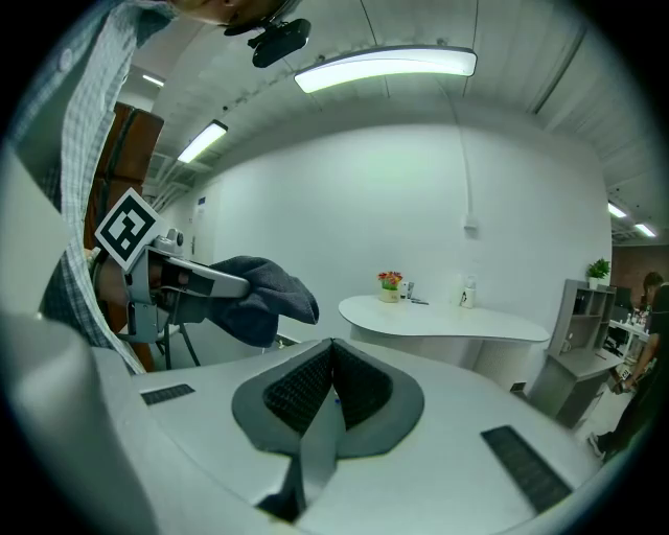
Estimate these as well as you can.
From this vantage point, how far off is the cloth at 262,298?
About 0.197m.
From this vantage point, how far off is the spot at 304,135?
About 1.389m.
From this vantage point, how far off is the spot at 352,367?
About 0.085m.
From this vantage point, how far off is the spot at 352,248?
About 1.237m.
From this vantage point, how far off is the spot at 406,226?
About 1.076m.
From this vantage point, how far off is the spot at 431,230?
About 1.008m.
